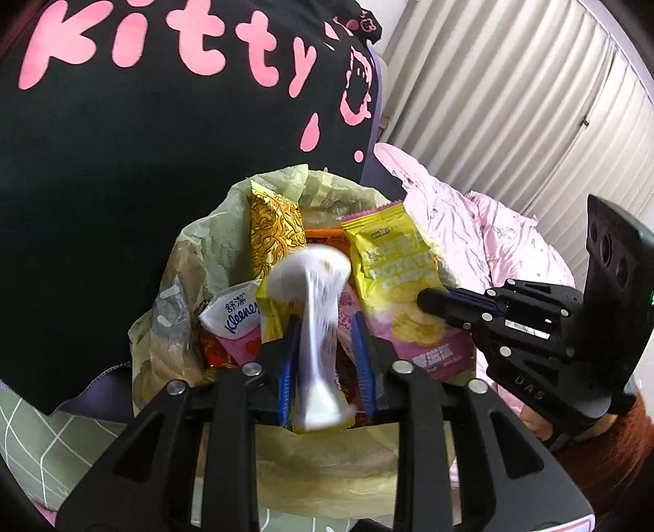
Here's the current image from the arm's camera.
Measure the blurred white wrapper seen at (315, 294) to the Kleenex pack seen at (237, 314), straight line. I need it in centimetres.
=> 4.9 centimetres
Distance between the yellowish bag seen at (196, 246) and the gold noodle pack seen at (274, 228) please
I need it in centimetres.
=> 5.0 centimetres
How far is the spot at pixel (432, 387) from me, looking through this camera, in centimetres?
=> 6.6 centimetres
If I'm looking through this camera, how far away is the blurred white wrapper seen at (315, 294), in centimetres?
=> 10.8 centimetres
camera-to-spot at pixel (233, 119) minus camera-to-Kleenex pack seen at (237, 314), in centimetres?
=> 3.2 centimetres
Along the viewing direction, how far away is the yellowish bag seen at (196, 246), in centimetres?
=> 13.6 centimetres
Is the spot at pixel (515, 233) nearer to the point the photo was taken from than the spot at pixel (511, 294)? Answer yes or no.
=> no
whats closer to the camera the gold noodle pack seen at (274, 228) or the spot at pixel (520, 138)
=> the gold noodle pack seen at (274, 228)
